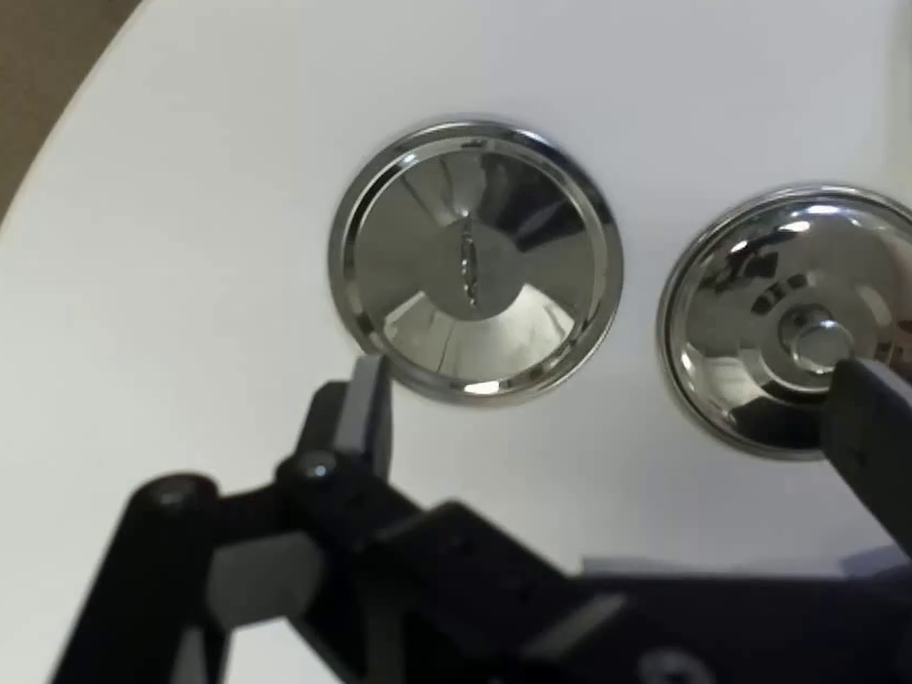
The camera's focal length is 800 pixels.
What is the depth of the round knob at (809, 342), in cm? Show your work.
Real span: about 1.9 cm
Edges: (789, 357), (837, 322)
Span in pixels = sqrt((837 - 789)^2 + (357 - 322)^2) = 59 px
Distance from the camera = focal length * real span / span in pixels = 800 * 1.9 / 59 = 25.8 cm
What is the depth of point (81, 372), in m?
0.313
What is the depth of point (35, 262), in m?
0.301
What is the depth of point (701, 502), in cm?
29.4
